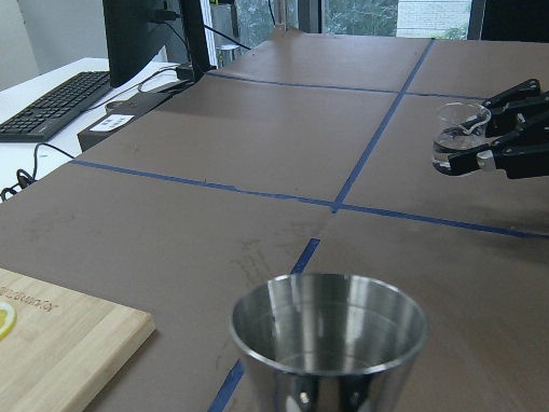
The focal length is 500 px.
Depth reading at pixel x=207, y=54? No need to be exact.
112 cm.
how far apart pixel x=319, y=285 and pixel x=207, y=54
No need to be exact.
98 cm.
How far does pixel x=319, y=285 lie from the point of view of this shot? No need to be exact.
23 cm.
